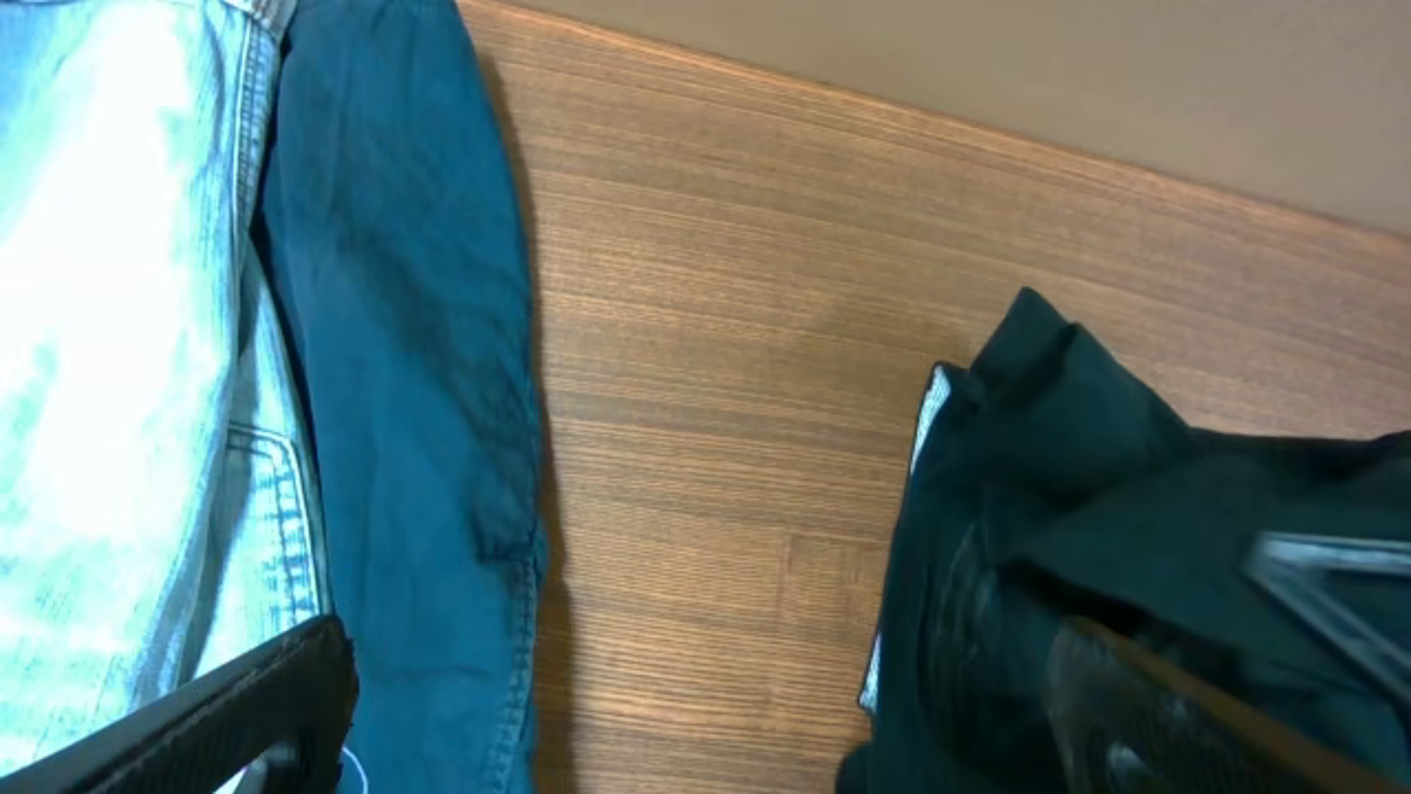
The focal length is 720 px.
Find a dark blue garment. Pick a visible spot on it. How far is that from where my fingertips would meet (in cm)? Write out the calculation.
Where the fingertips would meet: at (699, 651), depth ≈ 9.5 cm
Dark blue garment: at (389, 232), depth ≈ 33.0 cm
Ahead = object depth − fingertip depth = 33.0 − 9.5 = 23.5 cm
Right of the fingertips ≈ -14.6 cm
Down from the fingertips ≈ -11.0 cm
Total distance = √(ahead² + right² + down²) = √(23.5² + (-14.6)² + (-11.0)²) = 29.8 cm
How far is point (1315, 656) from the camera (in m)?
0.201
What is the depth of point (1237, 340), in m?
0.448
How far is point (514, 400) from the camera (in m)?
0.333
